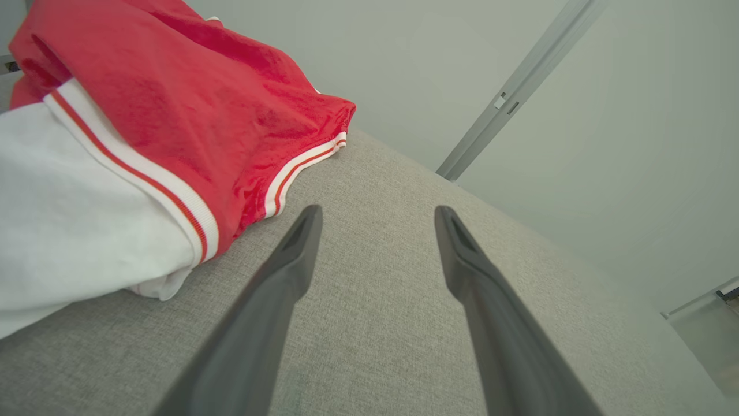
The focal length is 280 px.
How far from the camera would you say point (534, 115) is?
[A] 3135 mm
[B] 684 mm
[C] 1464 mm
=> B
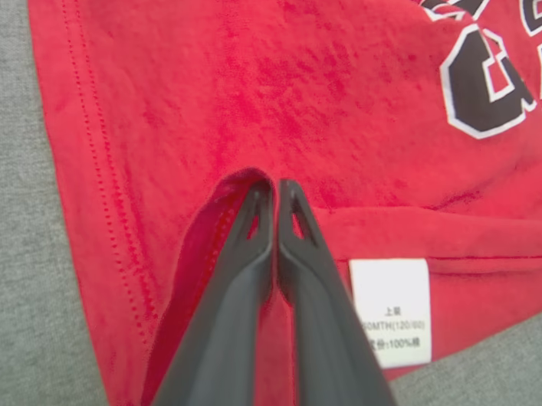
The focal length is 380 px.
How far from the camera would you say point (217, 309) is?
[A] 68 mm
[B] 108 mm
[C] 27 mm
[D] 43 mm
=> A
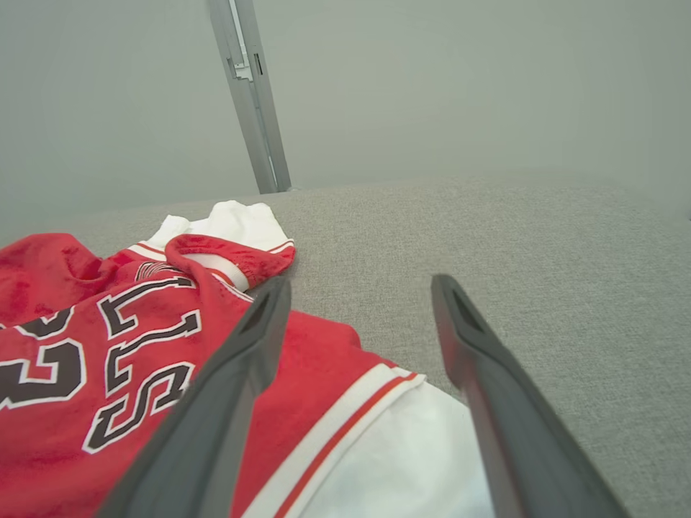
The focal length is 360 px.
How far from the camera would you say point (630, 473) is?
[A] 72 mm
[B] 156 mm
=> B
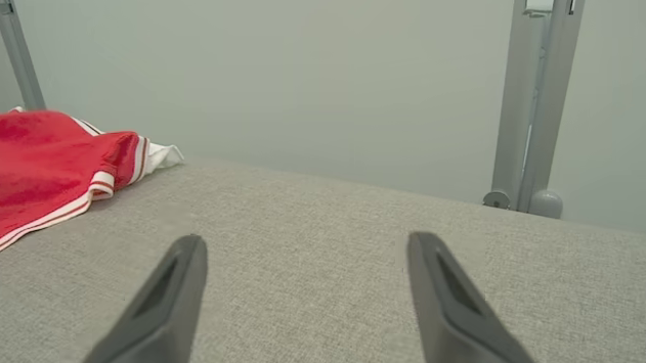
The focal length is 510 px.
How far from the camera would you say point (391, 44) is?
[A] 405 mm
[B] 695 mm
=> B
